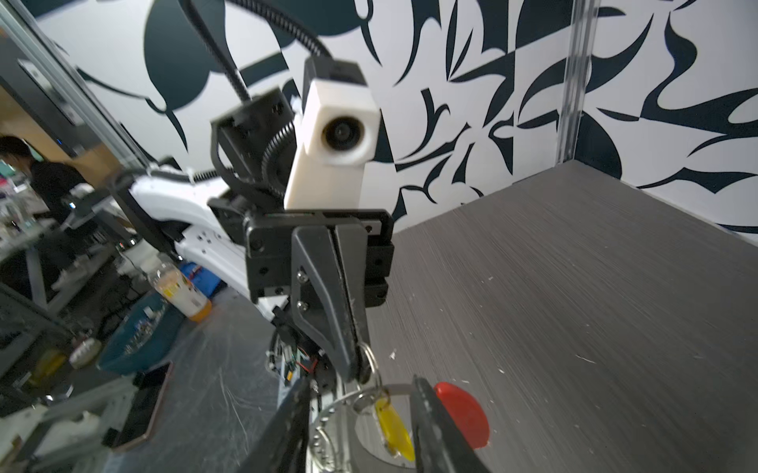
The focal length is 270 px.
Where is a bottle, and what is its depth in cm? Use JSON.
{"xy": [167, 278], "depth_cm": 67.1}
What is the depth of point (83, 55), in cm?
49.3
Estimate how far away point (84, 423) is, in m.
0.593
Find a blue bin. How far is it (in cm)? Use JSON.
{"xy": [119, 362], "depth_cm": 62.5}
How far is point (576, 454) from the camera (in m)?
0.325
